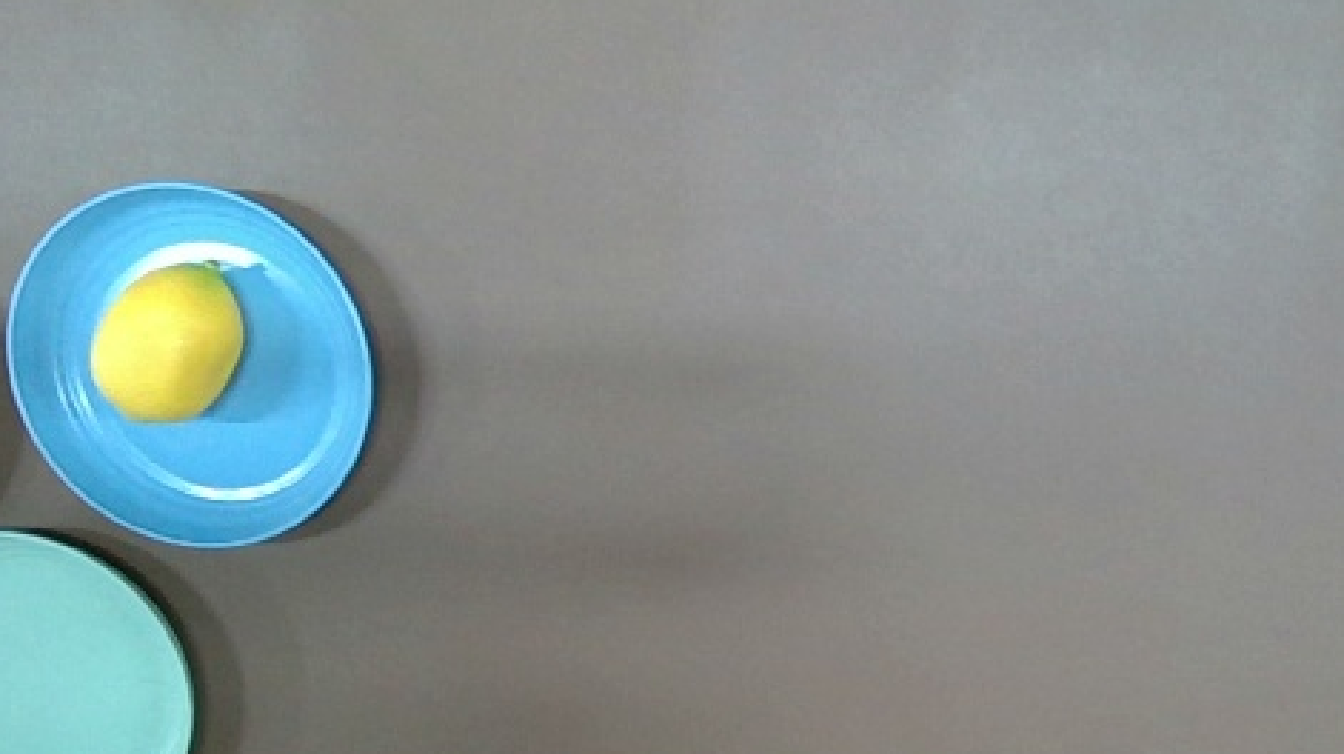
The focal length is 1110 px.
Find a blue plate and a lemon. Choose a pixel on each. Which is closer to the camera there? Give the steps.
Blue plate: pixel (278, 444), depth ≈ 62.2 cm
Lemon: pixel (166, 341), depth ≈ 55.6 cm
Comparison: 55.6 < 62.2
Answer: lemon
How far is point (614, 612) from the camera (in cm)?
64.4
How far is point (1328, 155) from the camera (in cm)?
58.4
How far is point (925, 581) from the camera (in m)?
0.635
